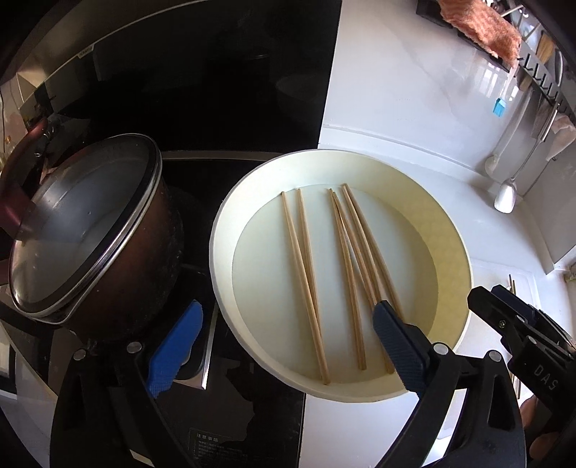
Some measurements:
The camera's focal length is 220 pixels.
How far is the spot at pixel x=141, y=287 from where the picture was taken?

0.129 metres, roughly.

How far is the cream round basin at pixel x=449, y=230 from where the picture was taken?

0.230 metres, roughly.

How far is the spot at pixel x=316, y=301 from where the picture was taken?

0.218 metres, roughly.

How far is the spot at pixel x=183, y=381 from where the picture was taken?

0.182 metres, roughly.

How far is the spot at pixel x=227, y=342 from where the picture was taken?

0.212 metres, roughly.

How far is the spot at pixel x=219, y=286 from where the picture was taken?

0.168 metres, roughly.

